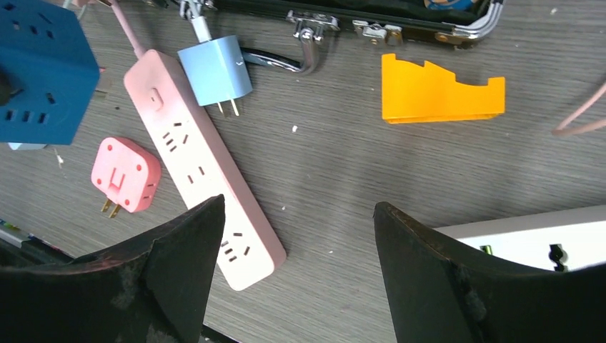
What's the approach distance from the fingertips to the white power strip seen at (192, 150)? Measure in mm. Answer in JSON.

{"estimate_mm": 82}

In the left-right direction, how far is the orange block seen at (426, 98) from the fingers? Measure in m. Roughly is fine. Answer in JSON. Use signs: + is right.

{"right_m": 0.07}

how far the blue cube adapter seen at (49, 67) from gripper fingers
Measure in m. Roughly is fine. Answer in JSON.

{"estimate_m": 0.14}

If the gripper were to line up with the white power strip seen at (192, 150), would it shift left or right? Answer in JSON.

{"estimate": "left"}

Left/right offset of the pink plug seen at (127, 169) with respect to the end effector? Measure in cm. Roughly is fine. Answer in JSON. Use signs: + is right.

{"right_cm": -16}

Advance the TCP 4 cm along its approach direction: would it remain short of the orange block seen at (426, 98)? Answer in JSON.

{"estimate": true}

